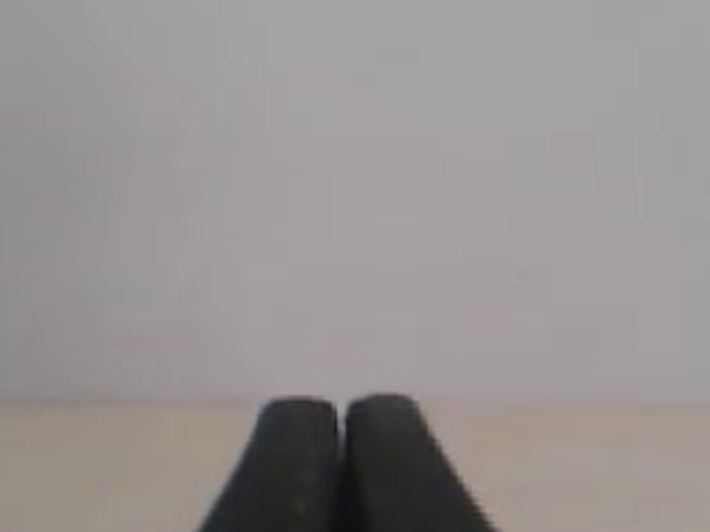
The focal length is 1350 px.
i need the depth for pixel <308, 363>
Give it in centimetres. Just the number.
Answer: 73.2
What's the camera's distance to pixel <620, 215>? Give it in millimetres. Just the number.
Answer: 703
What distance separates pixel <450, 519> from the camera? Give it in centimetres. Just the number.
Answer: 9.6
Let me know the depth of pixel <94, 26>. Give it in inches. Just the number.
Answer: 26.1
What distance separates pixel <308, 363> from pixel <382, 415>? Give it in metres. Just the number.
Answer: 0.620
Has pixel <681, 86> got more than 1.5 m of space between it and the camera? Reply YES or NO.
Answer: NO
